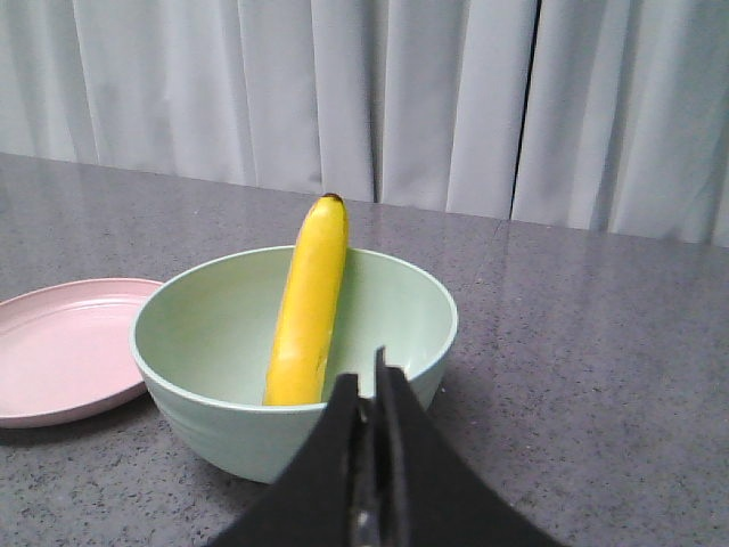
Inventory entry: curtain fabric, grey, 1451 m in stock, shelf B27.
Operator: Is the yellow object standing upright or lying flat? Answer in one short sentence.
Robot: The yellow object is propped up, close to upright.
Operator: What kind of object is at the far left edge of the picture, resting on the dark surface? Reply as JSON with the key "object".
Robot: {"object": "pink plate or shallow dish"}
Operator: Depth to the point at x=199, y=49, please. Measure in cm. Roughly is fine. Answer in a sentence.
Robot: The point at x=199, y=49 appears at a camera distance of 85 centimeters.
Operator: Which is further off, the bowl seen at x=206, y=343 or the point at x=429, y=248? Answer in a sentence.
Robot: Of the bowl seen at x=206, y=343 and the point at x=429, y=248, the camera is farther from the point at x=429, y=248.
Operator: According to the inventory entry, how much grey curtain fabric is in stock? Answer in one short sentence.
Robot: There are 1451 m of grey curtain fabric in stock.
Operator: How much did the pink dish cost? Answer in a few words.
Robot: Can't tell from the photo.
